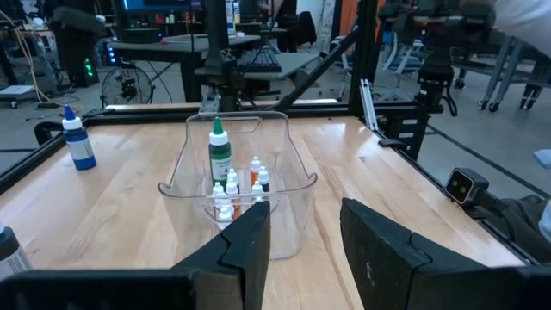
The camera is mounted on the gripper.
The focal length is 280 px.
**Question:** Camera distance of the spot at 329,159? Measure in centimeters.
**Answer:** It's 55.9 centimeters away.

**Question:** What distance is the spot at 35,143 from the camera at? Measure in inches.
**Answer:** It's about 99.8 inches away.

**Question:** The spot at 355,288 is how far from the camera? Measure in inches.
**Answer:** That's 11.7 inches.

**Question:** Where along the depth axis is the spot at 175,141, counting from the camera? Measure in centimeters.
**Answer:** About 62.9 centimeters from the camera.

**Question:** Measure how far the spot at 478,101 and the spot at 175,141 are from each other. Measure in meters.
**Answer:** Roughly 4.088 meters.

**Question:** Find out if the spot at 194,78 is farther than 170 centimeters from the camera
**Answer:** No.

